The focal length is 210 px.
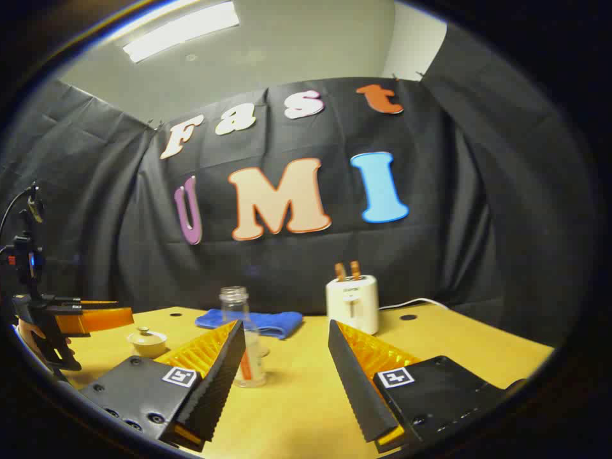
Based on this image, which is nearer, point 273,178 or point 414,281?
point 414,281

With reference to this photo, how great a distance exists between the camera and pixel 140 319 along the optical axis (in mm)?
530

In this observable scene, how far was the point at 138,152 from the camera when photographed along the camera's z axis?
1003 mm

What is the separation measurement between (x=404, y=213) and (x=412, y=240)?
4.24 inches

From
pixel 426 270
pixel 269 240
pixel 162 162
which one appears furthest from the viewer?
pixel 162 162

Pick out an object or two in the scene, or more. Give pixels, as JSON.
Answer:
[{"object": "clear water bottle", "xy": [252, 361]}]

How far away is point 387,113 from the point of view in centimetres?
74.0

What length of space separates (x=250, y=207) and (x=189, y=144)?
2.291 feet

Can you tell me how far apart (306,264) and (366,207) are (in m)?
0.302

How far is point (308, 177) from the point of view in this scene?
2.403 feet

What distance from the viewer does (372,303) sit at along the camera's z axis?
423 millimetres

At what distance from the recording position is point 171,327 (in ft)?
1.700

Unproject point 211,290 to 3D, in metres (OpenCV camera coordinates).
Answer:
(-0.400, 0.294, 0.767)

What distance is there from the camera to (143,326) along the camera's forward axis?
1.544ft

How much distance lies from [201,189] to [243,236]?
352 millimetres

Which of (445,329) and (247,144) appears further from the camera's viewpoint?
(247,144)

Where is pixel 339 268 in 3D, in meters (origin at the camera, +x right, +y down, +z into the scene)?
(0.091, 0.118, 0.539)

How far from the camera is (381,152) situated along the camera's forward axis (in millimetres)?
700
